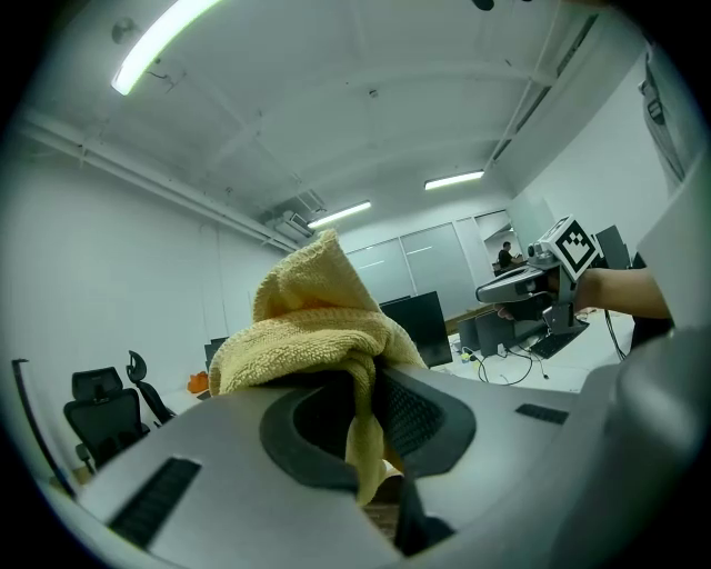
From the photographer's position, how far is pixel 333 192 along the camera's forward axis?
3274mm

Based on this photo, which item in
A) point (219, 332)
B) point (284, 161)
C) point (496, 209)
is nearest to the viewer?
point (219, 332)

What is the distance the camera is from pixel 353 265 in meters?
3.440

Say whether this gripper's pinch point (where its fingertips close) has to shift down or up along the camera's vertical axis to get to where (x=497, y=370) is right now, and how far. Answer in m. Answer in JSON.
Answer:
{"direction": "down", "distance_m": 0.380}

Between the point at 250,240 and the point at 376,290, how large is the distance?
2587mm

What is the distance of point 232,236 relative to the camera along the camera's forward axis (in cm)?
235.1

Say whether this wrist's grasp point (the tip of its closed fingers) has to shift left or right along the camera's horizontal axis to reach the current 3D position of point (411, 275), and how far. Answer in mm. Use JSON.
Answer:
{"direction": "right", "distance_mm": 1051}

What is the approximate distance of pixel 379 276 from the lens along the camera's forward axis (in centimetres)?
330.7

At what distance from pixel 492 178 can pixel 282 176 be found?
4490 millimetres

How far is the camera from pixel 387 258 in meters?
3.309

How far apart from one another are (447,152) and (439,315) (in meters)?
3.556

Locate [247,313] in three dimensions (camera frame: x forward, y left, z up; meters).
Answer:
(2.315, 1.717, -0.521)

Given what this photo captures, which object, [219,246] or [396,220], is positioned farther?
[396,220]

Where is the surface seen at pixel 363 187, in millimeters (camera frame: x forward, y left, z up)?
(3350, -141, 2026)

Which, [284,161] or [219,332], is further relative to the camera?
[284,161]

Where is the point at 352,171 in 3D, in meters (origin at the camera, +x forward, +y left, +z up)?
(2.798, 0.085, 2.032)

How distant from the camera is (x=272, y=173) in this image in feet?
7.310

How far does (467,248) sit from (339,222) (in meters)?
2.745

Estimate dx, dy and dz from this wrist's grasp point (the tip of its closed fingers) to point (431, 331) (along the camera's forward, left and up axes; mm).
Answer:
(648, -354, -196)

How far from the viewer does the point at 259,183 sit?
231.2cm

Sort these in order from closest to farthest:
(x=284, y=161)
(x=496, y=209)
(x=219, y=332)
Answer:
1. (x=219, y=332)
2. (x=284, y=161)
3. (x=496, y=209)

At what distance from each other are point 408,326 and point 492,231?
11.817ft

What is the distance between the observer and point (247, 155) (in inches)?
67.85

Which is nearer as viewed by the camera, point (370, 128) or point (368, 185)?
point (370, 128)

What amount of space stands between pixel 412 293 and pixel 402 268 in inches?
21.13

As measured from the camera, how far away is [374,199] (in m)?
3.449

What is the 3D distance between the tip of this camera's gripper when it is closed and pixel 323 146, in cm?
297.2
